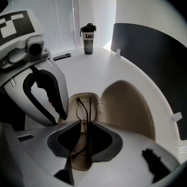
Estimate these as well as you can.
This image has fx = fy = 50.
1. checking depth order, pixel (40, 60) or pixel (93, 97) nearer the camera?
Pixel (40, 60).
2. How much distance separates the camera from pixel (65, 102), in meters?
0.092 m.
3. Between pixel (65, 102) and pixel (113, 63), what's the distance, in meters?
0.336 m.
4. Seen from the camera, which is farther off, pixel (113, 63) or pixel (85, 55)?
Pixel (85, 55).
5. distance pixel (93, 97) and pixel (126, 53)
In meters, please.
0.399 m.
6. Does pixel (74, 57) fall at a range of less than 0.7 m from the camera? (yes/no)
Yes.
